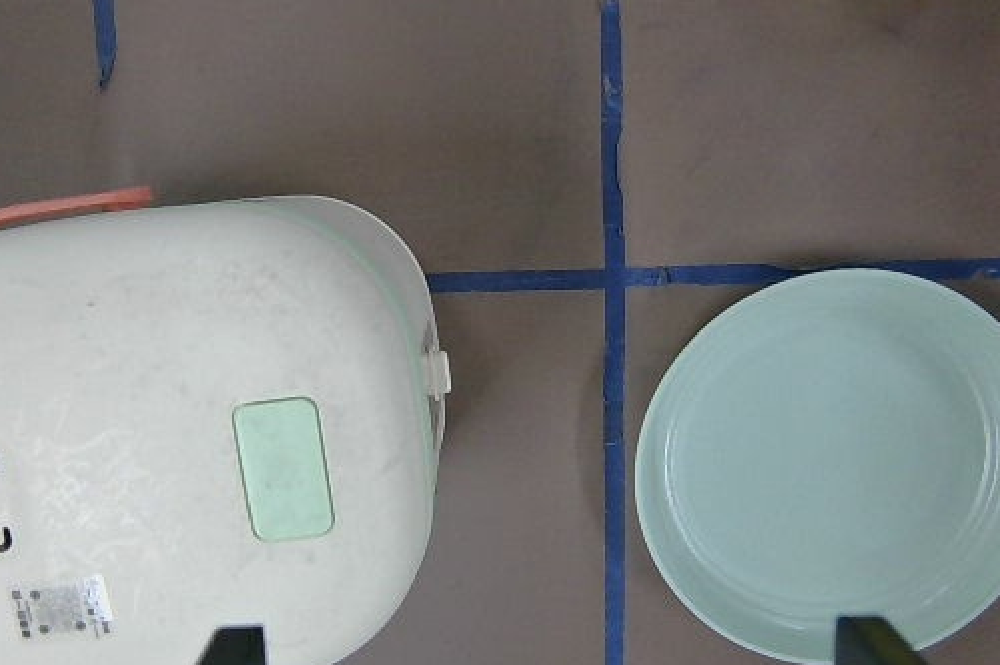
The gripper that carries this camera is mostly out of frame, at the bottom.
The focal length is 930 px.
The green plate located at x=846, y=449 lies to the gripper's right.
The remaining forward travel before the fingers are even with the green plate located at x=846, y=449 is 11.9 in.
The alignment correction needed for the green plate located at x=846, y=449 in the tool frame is 6.8 in to the right and 1.7 in down.
